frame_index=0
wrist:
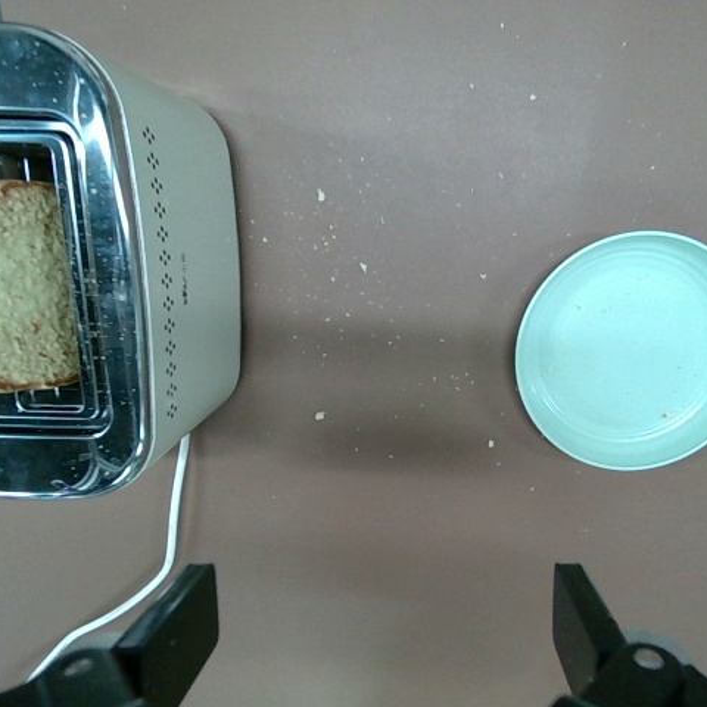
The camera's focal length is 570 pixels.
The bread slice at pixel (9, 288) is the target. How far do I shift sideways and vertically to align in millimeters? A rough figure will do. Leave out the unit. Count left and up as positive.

[+195, +87]

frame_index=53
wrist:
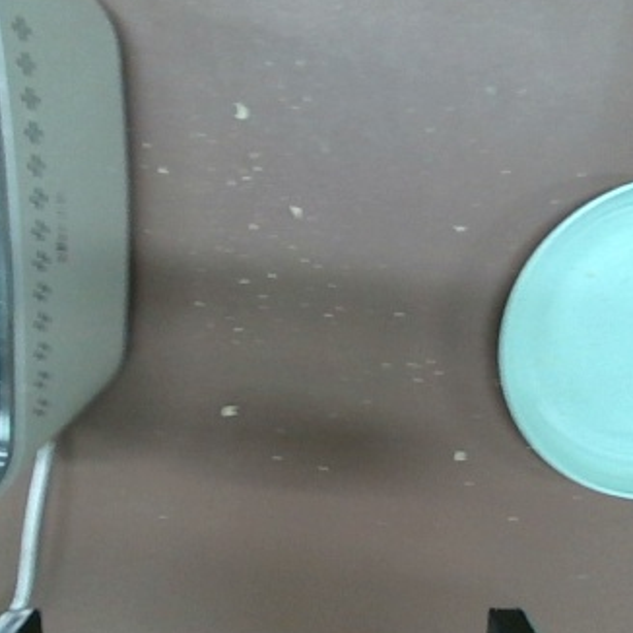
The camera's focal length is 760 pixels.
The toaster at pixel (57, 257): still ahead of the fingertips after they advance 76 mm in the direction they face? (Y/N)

Y

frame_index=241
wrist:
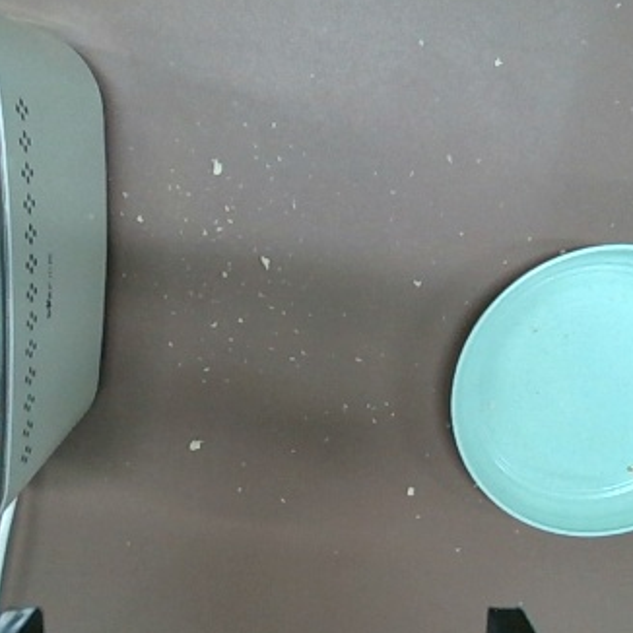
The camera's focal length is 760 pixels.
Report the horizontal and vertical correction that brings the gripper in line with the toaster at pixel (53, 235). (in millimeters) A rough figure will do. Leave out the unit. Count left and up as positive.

[+115, +95]

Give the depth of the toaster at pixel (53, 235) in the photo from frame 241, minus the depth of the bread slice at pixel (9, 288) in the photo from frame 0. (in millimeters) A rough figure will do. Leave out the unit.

78

